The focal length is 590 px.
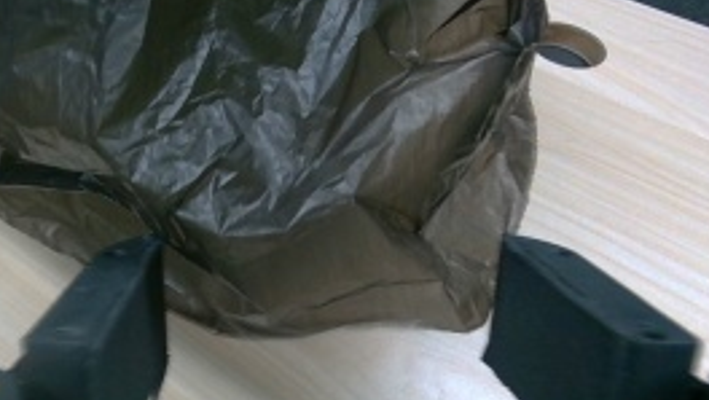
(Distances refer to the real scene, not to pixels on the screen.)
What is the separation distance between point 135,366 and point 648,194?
30.8 centimetres

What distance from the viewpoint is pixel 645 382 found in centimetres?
7.4

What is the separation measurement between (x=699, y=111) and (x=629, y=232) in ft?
0.397

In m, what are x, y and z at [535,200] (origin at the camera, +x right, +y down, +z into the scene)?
(0.091, 0.001, 0.311)

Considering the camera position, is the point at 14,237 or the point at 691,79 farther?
the point at 691,79

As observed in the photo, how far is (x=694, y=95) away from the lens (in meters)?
0.387

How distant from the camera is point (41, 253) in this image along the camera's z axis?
0.247 m

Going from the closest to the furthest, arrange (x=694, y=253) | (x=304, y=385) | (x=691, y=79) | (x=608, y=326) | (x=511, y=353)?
(x=608, y=326)
(x=511, y=353)
(x=304, y=385)
(x=694, y=253)
(x=691, y=79)

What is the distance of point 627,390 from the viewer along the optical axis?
0.074 meters

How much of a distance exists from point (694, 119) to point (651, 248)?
4.51 inches

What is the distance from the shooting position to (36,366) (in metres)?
0.063

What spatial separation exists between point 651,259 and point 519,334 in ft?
0.757

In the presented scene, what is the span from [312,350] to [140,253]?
159 mm

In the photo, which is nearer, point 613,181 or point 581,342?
point 581,342

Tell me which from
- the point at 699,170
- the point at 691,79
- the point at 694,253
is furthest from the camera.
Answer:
the point at 691,79

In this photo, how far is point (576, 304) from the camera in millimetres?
82

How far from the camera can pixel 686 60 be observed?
411 mm

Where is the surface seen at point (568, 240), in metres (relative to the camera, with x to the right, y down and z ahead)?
(0.102, 0.020, 0.296)

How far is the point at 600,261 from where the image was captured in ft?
0.953

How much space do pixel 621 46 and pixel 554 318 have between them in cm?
37.4

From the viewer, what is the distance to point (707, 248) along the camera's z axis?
305 millimetres

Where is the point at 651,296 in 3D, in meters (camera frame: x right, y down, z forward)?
(0.133, 0.044, 0.281)

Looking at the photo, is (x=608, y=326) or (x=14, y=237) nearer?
(x=608, y=326)
